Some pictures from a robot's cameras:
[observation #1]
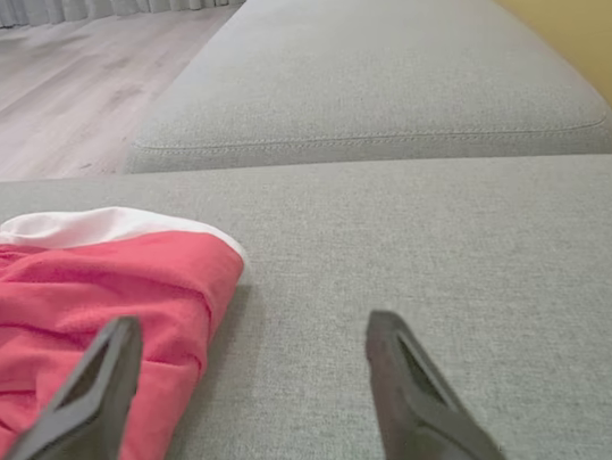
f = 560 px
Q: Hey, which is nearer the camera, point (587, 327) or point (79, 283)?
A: point (79, 283)
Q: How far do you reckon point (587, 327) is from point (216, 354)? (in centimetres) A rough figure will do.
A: 16 cm
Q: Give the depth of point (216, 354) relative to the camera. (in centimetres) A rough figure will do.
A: 24 cm
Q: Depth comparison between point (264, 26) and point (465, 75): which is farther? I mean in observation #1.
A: point (264, 26)
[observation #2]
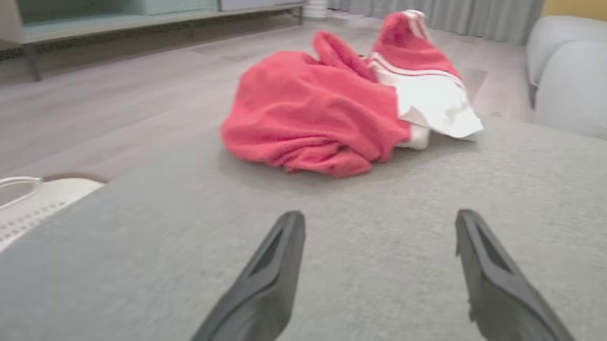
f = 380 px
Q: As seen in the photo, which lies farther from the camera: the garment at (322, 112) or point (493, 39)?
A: point (493, 39)
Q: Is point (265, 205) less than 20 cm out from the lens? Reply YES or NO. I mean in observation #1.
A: NO
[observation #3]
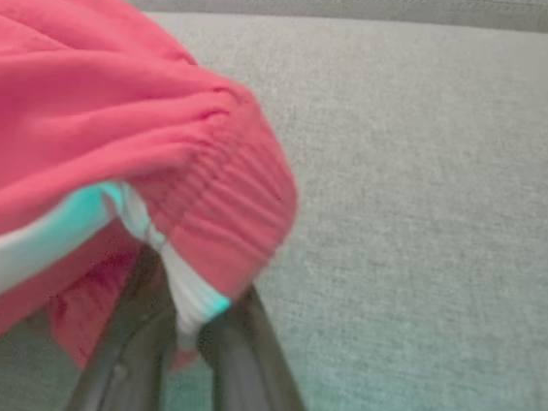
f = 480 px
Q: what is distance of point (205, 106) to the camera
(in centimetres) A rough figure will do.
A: 9 cm
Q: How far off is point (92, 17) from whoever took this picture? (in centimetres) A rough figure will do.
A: 15 cm
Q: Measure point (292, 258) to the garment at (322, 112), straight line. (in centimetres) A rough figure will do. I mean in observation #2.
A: 22 cm
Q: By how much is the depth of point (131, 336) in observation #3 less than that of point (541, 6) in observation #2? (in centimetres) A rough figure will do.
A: 296 cm
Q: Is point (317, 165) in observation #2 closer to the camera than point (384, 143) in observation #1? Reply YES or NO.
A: YES
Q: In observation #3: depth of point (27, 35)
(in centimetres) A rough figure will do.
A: 14 cm
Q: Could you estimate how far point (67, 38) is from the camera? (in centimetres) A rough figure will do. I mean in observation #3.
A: 15 cm
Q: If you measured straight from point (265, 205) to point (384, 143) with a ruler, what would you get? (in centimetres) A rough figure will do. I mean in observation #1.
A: 26 cm
